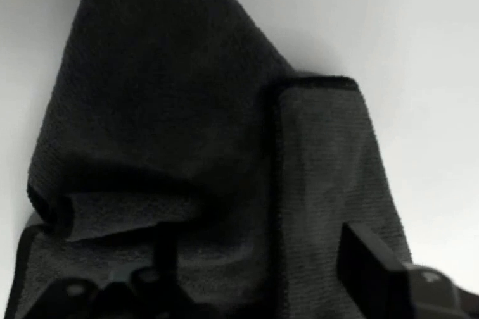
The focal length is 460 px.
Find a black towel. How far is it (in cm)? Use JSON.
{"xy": [217, 144], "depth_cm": 20.1}
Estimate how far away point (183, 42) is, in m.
0.188
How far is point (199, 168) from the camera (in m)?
0.204
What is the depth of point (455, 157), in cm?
25.1
